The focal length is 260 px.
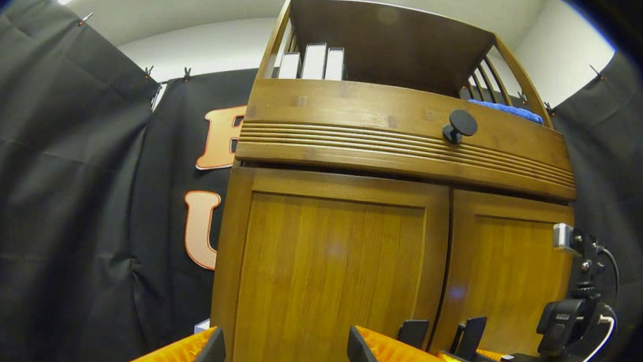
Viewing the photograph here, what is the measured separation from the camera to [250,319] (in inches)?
10.01

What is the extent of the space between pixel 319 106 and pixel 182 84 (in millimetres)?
1060

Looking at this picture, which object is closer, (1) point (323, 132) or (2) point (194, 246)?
(1) point (323, 132)

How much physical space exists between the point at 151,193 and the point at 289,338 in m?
0.882

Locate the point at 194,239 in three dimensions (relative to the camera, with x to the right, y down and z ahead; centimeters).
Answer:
(-45.2, 23.2, 79.8)

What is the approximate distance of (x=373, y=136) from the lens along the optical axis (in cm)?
31.1

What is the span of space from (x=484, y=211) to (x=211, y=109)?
1039mm

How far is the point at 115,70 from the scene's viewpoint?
70.4cm

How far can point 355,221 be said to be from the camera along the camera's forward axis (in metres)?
0.291

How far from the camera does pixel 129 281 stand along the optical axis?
671 millimetres

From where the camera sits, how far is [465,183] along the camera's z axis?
11.81 inches

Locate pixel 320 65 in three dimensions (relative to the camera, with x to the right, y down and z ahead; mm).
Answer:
(6, -259, 450)

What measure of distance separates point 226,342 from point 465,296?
313 mm

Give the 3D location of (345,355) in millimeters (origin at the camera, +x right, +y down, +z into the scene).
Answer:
(39, 237, 238)

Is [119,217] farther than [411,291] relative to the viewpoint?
Yes

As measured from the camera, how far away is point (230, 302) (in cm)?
25.6

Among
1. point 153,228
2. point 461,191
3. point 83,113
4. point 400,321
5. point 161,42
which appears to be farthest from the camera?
point 161,42

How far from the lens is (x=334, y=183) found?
30.0cm

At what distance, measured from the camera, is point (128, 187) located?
0.765 m

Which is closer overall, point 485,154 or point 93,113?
point 485,154

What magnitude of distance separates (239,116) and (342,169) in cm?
75.3

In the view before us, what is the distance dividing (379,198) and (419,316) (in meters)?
0.174

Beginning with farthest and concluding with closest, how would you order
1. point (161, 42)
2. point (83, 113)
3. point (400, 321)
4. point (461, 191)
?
point (161, 42)
point (83, 113)
point (461, 191)
point (400, 321)
